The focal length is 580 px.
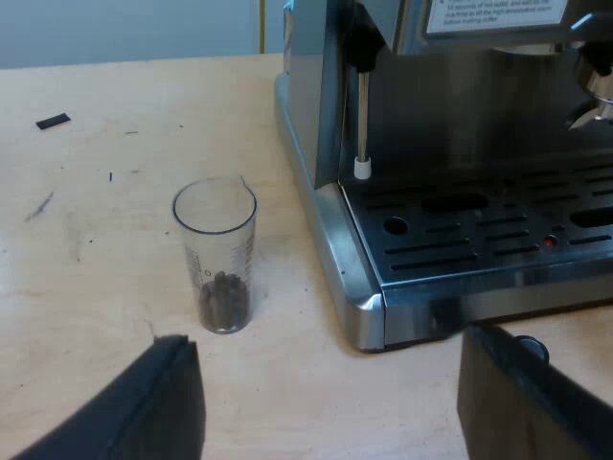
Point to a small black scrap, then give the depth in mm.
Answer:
(53, 121), 589 mm

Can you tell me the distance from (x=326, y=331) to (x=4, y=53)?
0.945m

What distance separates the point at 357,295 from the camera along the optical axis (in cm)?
39.4

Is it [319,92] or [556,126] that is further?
[556,126]

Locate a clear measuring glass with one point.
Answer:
(215,254)

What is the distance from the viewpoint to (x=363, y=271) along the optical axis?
0.406 m

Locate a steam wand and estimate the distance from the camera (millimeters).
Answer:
(362, 125), 407 millimeters

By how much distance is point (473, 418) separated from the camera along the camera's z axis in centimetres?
11.2

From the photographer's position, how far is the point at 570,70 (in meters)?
0.446

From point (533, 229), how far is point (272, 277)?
0.674ft

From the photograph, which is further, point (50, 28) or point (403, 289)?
point (50, 28)

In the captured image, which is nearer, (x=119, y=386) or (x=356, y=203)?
(x=119, y=386)

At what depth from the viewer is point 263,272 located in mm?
471

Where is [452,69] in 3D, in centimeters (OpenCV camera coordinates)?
(9.9, -12.5, 41.7)

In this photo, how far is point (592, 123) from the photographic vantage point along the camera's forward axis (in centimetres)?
49.0

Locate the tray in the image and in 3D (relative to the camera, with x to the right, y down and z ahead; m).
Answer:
(479,230), at (0.124, -0.011, 0.439)

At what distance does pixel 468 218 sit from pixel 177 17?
0.857 metres

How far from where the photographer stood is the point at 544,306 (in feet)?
1.416

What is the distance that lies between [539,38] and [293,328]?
0.255 meters

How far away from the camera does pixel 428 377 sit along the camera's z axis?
414 mm

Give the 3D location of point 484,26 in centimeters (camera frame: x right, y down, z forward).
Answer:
(7.9, -10.2, 27.3)
